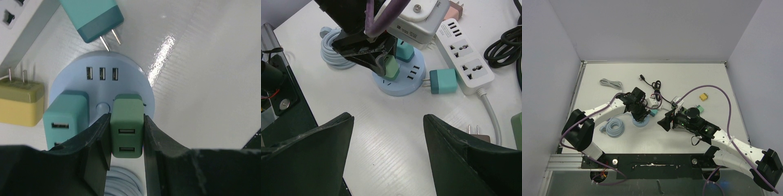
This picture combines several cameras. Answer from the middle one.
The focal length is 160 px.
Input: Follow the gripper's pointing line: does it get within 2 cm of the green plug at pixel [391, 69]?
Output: No
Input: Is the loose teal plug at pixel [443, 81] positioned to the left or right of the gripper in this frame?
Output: Right
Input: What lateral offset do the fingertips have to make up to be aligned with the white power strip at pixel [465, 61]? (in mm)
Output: 135 mm right
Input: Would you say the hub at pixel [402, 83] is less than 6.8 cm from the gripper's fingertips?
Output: No
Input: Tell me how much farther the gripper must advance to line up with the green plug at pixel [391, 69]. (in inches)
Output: 5.2 in
